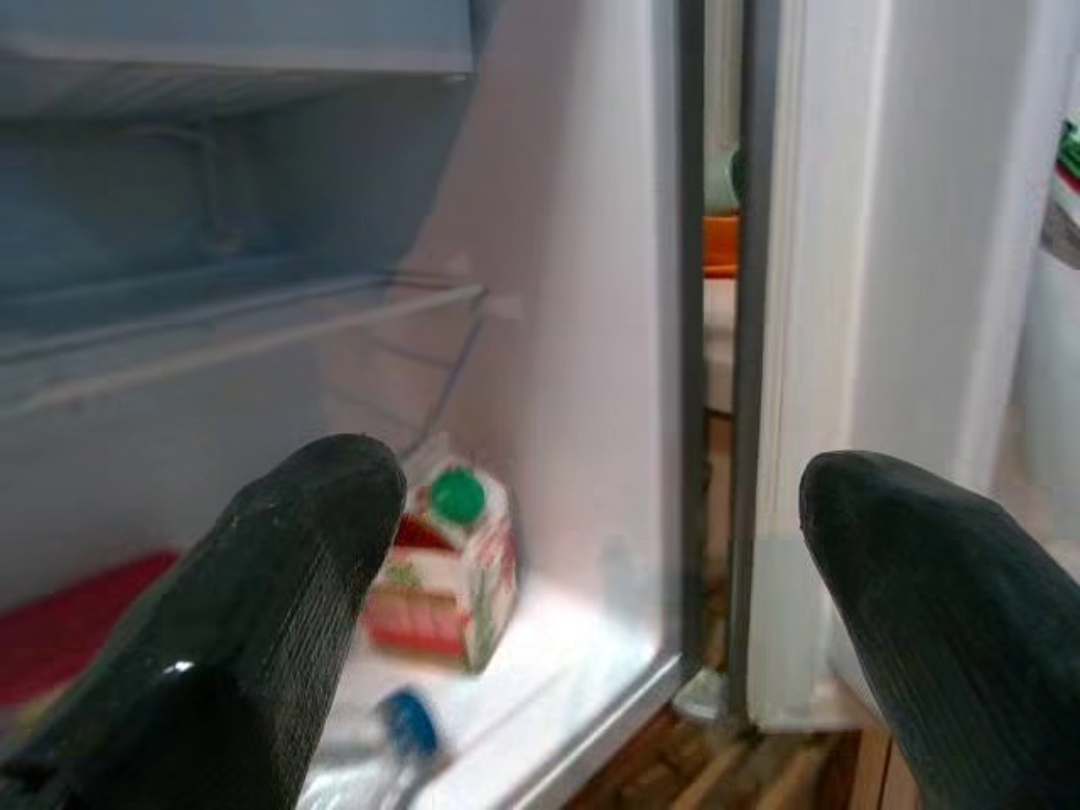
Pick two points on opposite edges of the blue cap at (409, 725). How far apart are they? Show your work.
Real span ~ 2.0 cm
Edges: (388, 733), (430, 719)
Span in the image = sqrt((430 - 388)**2 + (733 - 719)**2) = 44 px
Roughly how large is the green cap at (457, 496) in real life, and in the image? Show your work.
Real span ~ 3.1 cm
Edges: (437, 477), (478, 517)
Span in the image = sqrt((478 - 437)**2 + (517 - 477)**2) = 57 px
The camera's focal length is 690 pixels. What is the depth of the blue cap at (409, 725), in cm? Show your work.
Depth = focal length * real span / span in the image = 690 * 2.0 / 44 = 31.4 cm
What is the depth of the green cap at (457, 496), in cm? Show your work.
Depth = focal length * real span / span in the image = 690 * 3.1 / 57 = 37.5 cm
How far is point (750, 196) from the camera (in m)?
0.25
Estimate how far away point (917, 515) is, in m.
0.07
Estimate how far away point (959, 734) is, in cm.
6.7
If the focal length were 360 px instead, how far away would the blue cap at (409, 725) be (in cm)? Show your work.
Depth = focal length * real span / span in the image = 360 * 2.0 / 44 = 16.4 cm
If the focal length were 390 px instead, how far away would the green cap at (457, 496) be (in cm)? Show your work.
Depth = focal length * real span / span in the image = 390 * 3.1 / 57 = 21.2 cm
